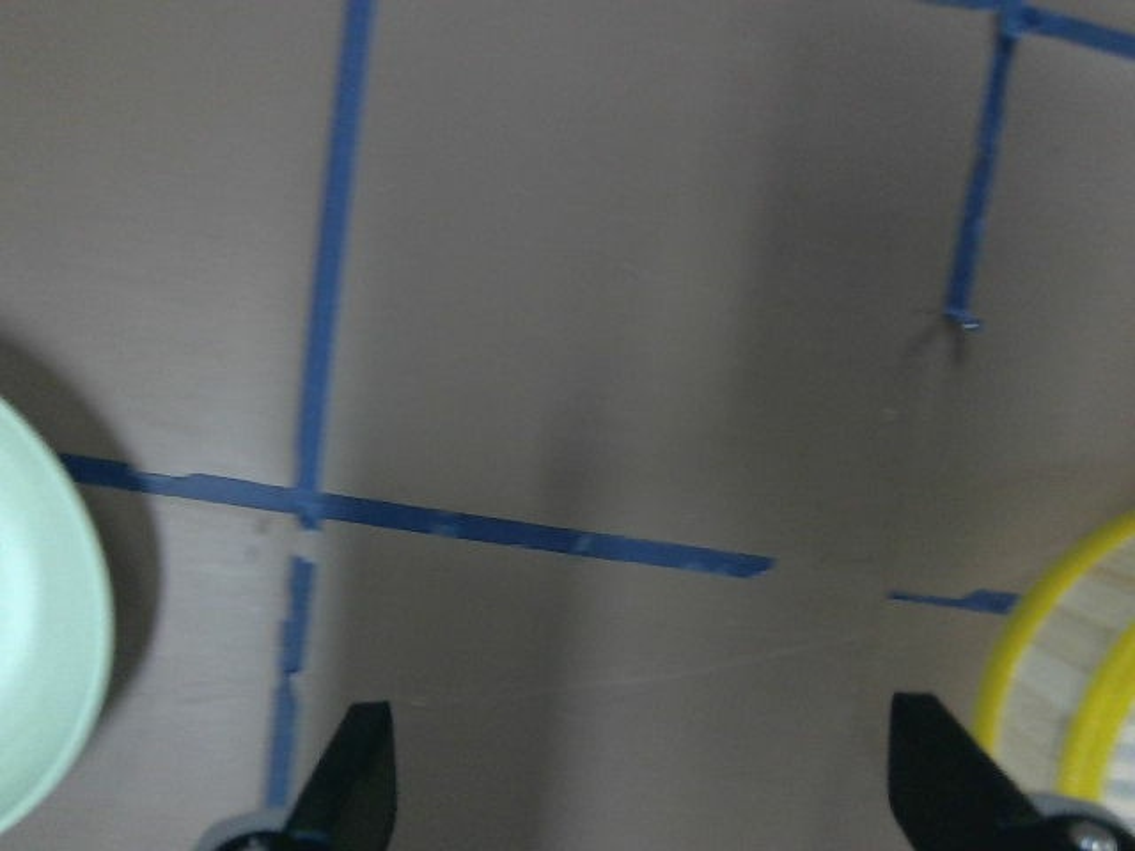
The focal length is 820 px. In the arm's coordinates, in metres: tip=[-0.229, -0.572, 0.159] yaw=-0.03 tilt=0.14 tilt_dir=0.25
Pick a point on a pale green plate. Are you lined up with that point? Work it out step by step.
Pale green plate: at (57, 616)
Where the gripper would land: (549, 543)
Gap right in the image: about -0.181 m
Gap up in the image: about -0.015 m
Image right, in the arm's axes = (cos(yaw), sin(yaw)) = (cos(-0.03), sin(-0.03)) = (1.000, -0.030)
Image up, in the arm's axes = (-sin(yaw), cos(yaw)) = (0.030, 1.000)
Move = gap right * image right + gap up * image up = -0.181 * (1.000, -0.030) + (-0.015) * (0.030, 1.000) = (-0.181, -0.010) m
New position = tip + move = (-0.229, -0.572) + (-0.181, -0.010) = (-0.410, -0.582) m
Distance to move = sqrt((-0.181)^2 + (-0.010)^2) = 0.181 m
Lined up (within 0.02 m)? 0.181 >= 0.02, so no
